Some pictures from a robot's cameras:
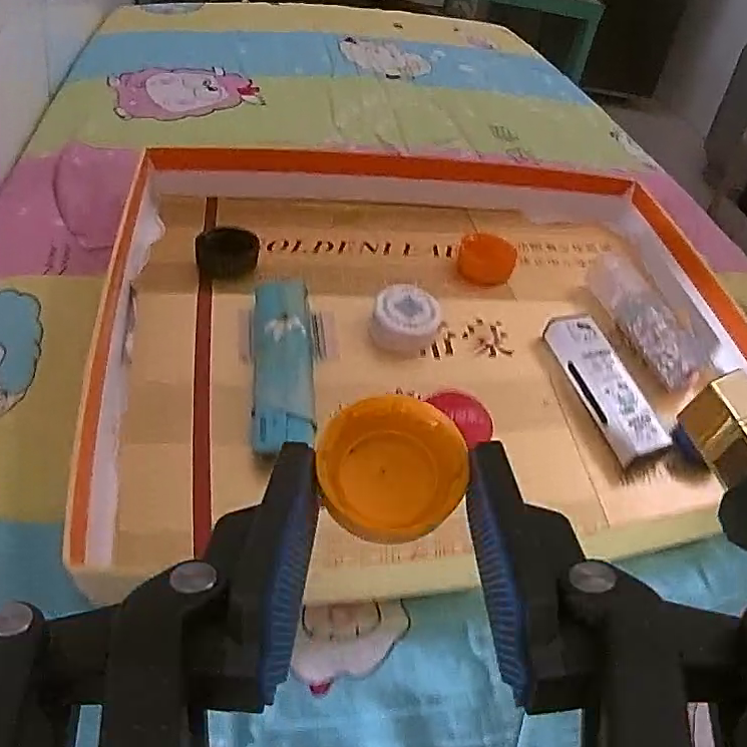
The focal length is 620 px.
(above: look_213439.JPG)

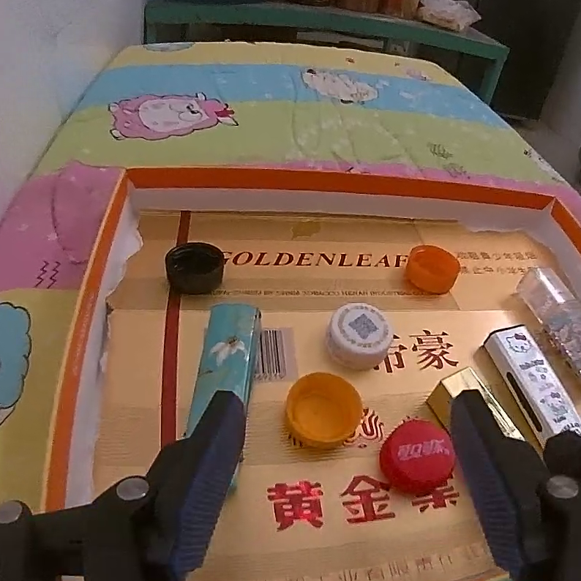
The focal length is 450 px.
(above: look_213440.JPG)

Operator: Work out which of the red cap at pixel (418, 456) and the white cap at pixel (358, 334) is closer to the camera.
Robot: The red cap is the nearer one.
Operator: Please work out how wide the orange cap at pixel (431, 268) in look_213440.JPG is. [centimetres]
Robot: 3.1 centimetres or so.
